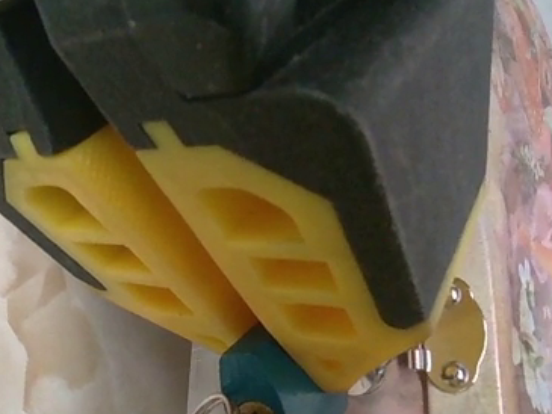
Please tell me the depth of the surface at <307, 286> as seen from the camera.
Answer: 0.074 metres
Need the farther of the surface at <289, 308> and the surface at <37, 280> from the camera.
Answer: the surface at <37, 280>
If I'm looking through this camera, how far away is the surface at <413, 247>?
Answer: 0.062 metres
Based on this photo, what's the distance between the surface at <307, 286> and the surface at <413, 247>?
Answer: 0.017 metres
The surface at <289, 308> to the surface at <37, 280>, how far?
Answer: 0.125 metres
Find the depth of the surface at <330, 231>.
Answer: 0.061 metres
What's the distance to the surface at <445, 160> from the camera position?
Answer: 0.069 metres
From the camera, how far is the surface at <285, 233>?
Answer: 0.067 metres
